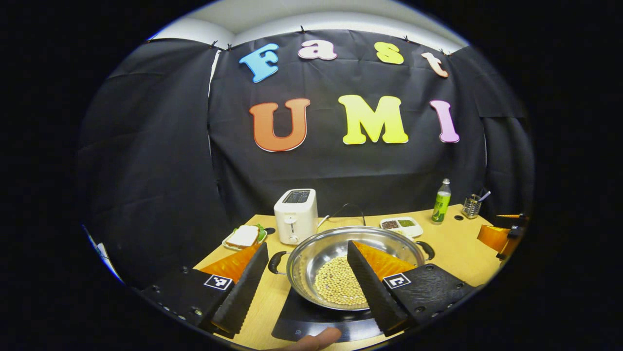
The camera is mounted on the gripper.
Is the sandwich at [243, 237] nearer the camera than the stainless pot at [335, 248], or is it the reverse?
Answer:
the stainless pot
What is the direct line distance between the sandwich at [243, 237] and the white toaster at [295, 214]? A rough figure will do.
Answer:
around 8 inches
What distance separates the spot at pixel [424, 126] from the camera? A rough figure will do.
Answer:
around 23 inches
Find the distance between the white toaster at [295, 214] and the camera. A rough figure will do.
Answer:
around 17 inches
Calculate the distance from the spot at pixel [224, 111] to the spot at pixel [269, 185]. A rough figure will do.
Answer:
around 21 inches
